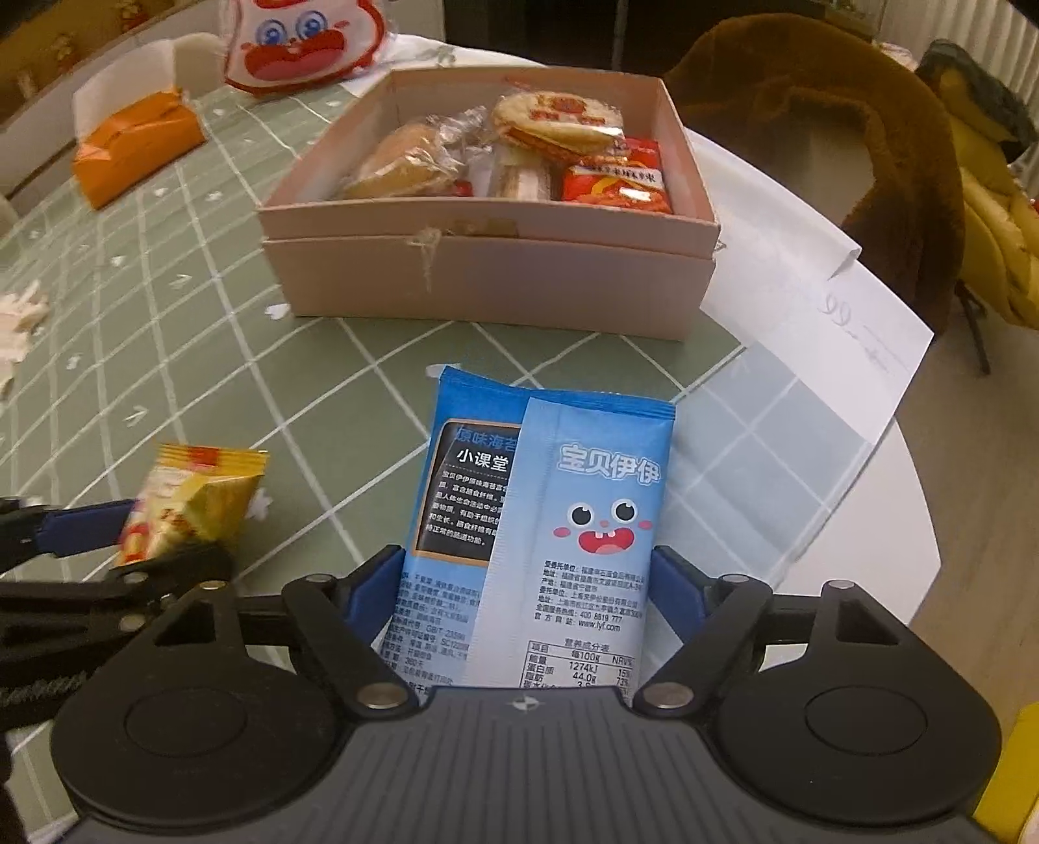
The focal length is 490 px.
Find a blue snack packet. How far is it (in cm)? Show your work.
Pixel: (528, 549)
Edge pixels: (412, 527), (648, 564)
Apparent span = √((648 − 412)² + (564 − 527)²) = 239 px
Physical span ≈ 6.8 cm
Distance from the camera = focal length × physical span ÷ apparent span = 490 × 6.8 ÷ 239 = 13.9 cm
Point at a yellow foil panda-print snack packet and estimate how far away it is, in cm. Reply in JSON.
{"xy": [196, 493], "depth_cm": 14.0}
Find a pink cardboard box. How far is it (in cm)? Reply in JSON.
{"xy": [553, 265], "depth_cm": 18.9}
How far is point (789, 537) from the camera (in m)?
0.17
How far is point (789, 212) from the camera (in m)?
0.28
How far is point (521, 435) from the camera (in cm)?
14.8
